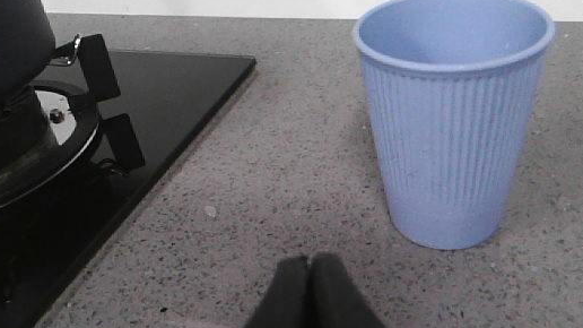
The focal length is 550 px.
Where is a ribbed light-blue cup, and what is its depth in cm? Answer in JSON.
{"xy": [447, 189], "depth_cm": 24.0}
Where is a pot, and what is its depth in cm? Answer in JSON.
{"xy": [0, 33], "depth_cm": 30.8}
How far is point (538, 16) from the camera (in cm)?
23.3
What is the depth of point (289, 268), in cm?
10.7
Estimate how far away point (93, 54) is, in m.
0.386
